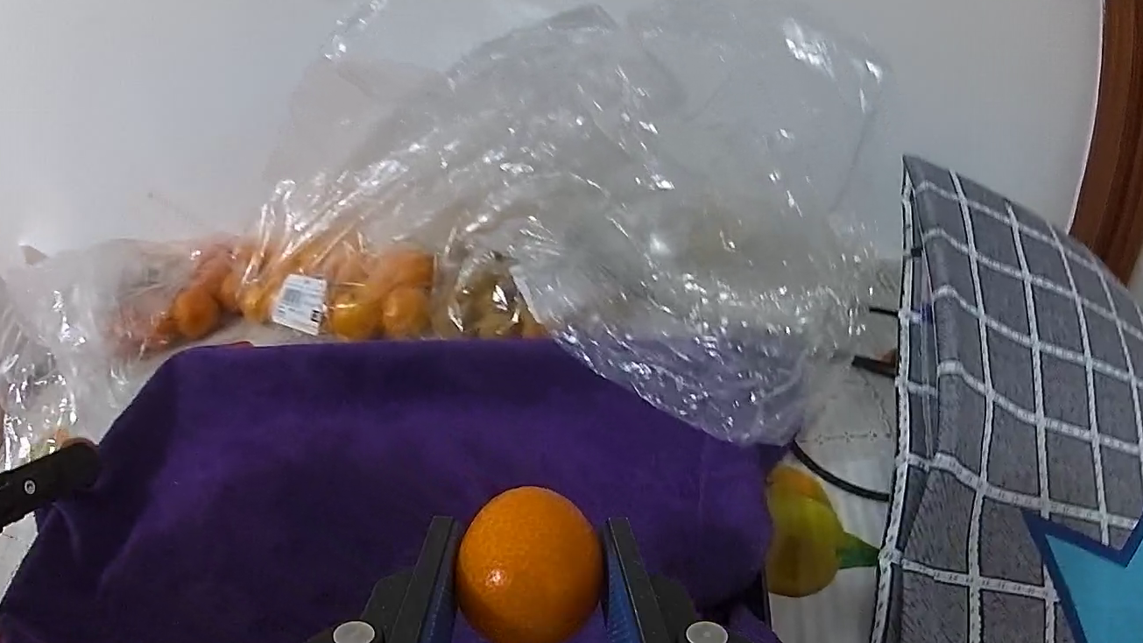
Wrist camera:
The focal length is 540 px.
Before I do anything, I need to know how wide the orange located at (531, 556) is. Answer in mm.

31

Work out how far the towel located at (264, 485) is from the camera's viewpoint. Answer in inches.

9.7

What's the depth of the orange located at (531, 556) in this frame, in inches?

4.0

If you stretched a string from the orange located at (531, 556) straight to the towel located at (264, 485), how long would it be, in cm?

19.8

